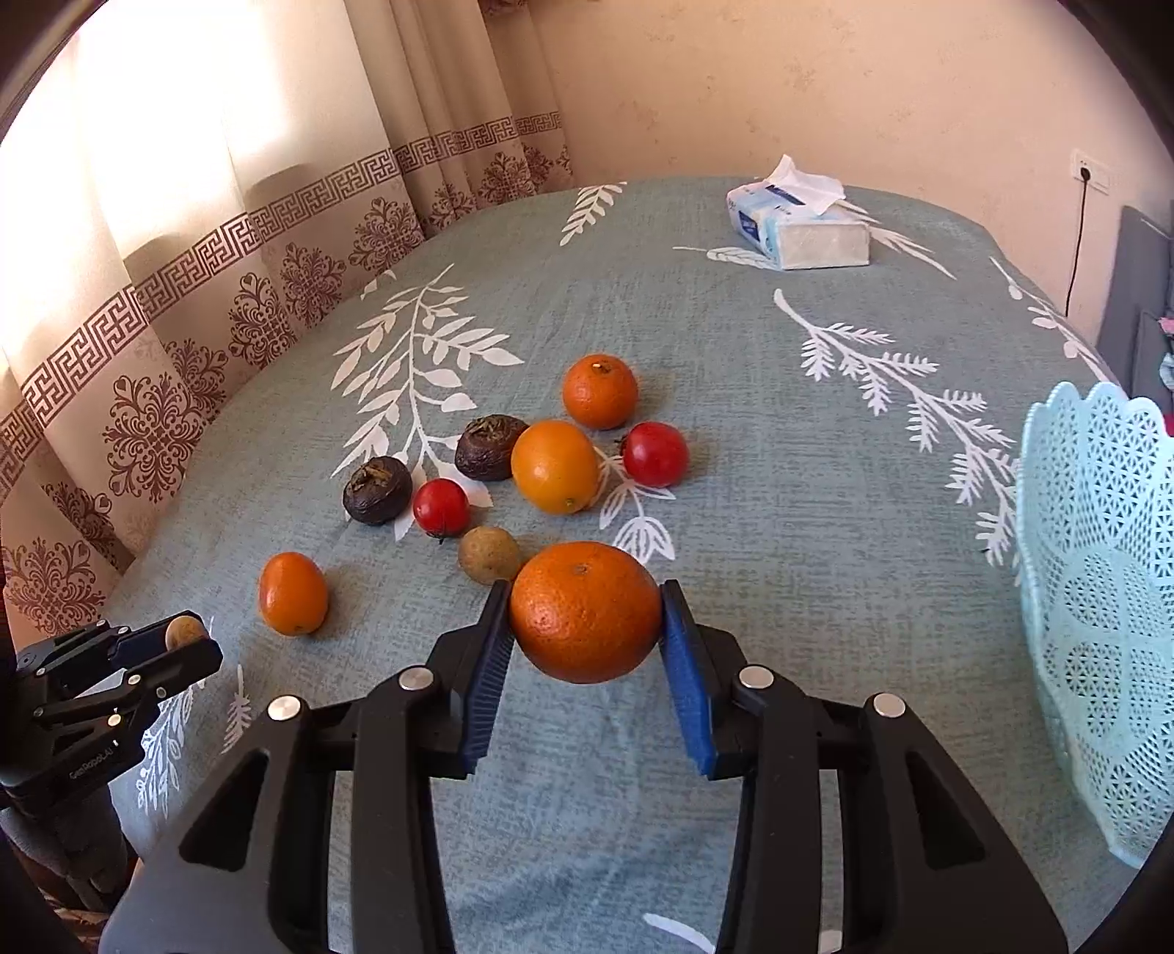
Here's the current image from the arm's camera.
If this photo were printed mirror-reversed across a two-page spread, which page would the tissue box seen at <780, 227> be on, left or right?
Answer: left
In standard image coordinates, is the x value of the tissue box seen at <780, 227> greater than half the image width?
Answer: yes
